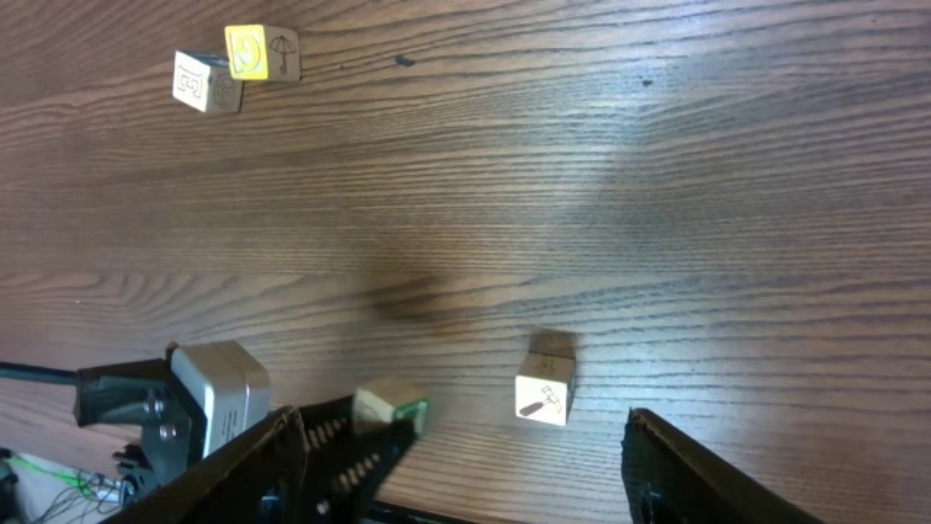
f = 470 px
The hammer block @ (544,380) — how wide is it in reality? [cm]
about 3.2 centimeters
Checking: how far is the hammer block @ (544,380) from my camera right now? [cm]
about 27.1 centimeters
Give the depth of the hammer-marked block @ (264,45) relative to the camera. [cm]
about 27.1 centimeters
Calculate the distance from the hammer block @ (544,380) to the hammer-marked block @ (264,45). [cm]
about 25.2 centimeters
